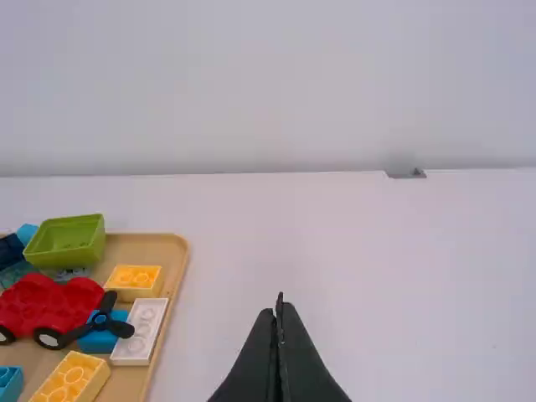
In its own camera frame, must the tool tip rise or drop to point straight at the flat white studded plate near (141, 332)? Answer: down
How big is the sideways gap from the hand to the yellow brick, and which way (millimeters)? Just the number. Positive means right. Answer: -142
Straight-line distance, gripper fingertips to the black propeller (millimeters)? Just the number. Answer: 245
What lateral offset do the fingertips have to make up to be aligned with the flat white studded plate (millimeters)? Just the number. Positive means right. Answer: -119
depth from camera for the flat white studded plate
(in millimeters) Just the number. Answer: 286
Along the gripper's pointing direction, would the yellow brick lie beyond a 300 mm advance? Answer yes or no. Answer: No
